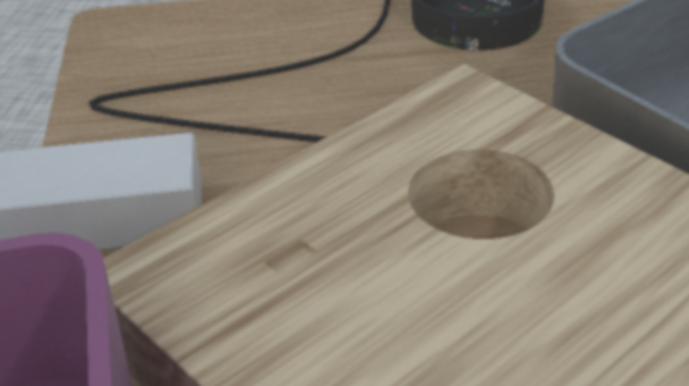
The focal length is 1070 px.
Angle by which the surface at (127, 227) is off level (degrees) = 90°
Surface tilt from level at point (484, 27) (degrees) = 89°
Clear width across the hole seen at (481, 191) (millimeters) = 55 mm
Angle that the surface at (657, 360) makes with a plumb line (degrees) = 90°
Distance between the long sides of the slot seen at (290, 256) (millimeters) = 9 mm
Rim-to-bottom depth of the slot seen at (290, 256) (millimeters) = 3 mm
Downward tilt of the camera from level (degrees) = 38°
